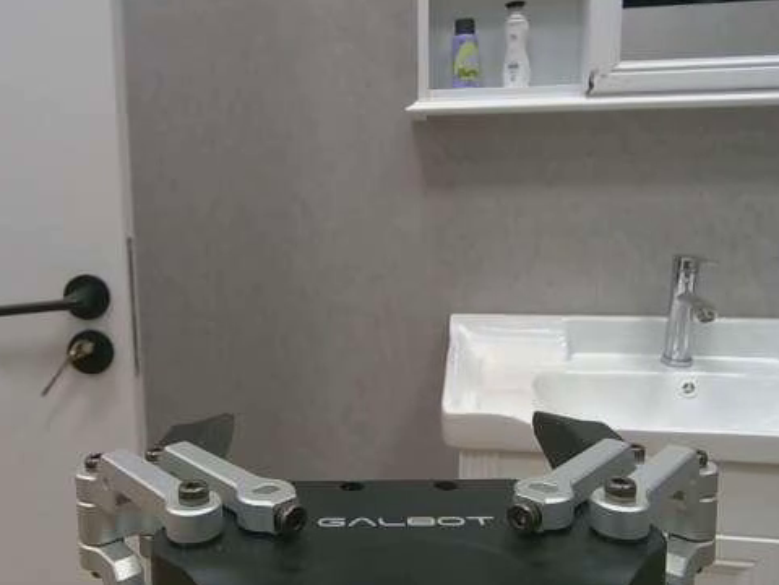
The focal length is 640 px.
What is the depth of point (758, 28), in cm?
100.7
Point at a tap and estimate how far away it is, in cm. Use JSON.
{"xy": [690, 309], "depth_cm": 106.7}
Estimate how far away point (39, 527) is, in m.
0.776
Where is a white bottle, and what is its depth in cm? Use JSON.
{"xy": [516, 30], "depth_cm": 107.3}
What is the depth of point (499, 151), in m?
1.161
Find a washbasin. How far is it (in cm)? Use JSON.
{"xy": [773, 392], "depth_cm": 102.3}
